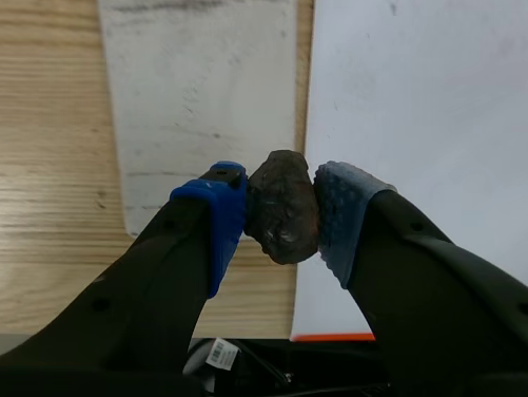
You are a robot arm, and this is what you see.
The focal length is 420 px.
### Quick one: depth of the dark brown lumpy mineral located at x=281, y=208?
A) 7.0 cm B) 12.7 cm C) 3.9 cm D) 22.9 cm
B) 12.7 cm

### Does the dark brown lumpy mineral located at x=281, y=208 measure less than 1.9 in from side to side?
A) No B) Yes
B) Yes

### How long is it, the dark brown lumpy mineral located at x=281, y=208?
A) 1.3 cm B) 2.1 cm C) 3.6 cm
C) 3.6 cm

